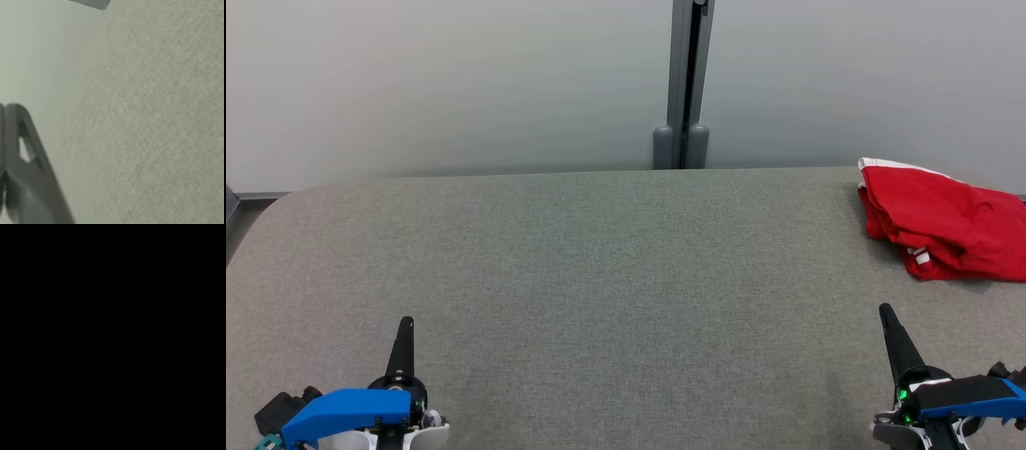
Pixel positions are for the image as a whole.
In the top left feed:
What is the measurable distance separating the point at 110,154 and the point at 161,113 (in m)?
0.067

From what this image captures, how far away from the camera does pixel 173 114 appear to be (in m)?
0.255

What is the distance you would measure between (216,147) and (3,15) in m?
0.580

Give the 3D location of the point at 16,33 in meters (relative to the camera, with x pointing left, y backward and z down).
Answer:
(0.190, -0.721, -0.161)

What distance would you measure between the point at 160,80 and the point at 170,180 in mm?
73

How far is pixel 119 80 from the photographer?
334 millimetres

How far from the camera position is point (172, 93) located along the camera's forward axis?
26.2 cm

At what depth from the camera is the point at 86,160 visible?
351 mm

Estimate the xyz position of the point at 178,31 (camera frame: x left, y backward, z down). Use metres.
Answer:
(-0.044, -0.274, -0.056)

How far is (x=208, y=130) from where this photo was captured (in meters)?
0.226

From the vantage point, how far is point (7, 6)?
0.683m

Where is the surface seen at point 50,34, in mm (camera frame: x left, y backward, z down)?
(122, -744, -159)

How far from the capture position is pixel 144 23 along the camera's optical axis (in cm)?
32.2

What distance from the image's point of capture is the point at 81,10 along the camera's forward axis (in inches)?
28.77

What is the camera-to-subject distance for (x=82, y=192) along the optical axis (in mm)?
341
